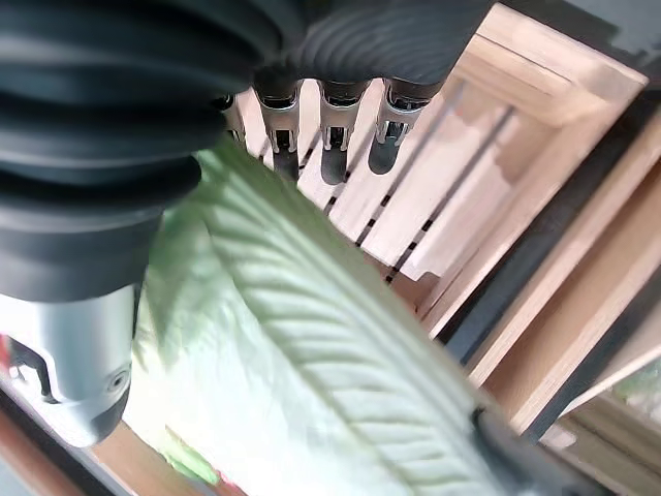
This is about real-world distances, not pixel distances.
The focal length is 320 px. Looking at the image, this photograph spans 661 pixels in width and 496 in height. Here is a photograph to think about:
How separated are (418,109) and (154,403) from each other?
0.473 feet

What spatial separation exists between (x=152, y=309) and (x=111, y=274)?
0.04 meters

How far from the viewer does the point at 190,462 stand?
0.475ft

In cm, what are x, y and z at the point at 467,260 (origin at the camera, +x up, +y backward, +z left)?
(0.3, -52.8, -24.6)

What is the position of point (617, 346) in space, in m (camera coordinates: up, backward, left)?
(-0.088, -0.341, -0.316)

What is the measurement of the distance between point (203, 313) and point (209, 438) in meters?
0.04

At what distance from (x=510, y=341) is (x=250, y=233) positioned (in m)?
0.40

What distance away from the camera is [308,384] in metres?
0.10

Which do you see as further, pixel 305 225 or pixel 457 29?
pixel 305 225

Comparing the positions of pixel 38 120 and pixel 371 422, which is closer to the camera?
pixel 38 120

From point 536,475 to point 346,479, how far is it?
0.190ft

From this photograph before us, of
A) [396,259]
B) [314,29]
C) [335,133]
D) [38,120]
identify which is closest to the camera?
[38,120]

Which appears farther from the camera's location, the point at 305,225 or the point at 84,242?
the point at 305,225

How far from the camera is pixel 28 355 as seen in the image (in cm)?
6.6

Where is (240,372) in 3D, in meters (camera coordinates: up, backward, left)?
(-0.033, -0.098, 0.022)

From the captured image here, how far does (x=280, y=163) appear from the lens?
0.522 ft

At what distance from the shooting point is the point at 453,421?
0.339ft

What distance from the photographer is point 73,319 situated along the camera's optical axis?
0.07 meters

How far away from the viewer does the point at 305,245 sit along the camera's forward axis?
101 millimetres

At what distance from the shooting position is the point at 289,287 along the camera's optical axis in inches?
3.90

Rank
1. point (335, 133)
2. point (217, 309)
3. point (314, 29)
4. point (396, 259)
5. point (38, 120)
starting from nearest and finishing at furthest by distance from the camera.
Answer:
point (38, 120)
point (314, 29)
point (217, 309)
point (335, 133)
point (396, 259)

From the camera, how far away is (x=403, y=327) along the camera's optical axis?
0.11 m

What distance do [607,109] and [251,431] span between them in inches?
17.31
